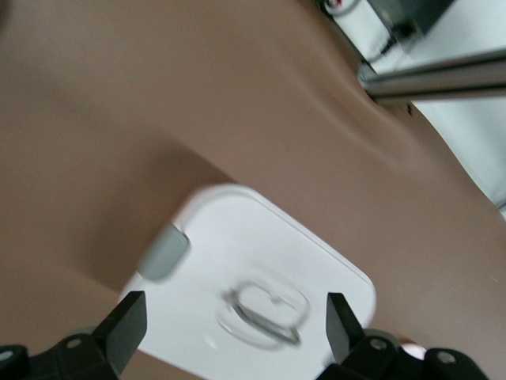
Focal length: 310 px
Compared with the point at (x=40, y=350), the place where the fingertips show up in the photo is higher.
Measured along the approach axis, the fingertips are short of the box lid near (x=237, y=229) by 200 millimetres.
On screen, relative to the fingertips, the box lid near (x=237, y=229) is higher.
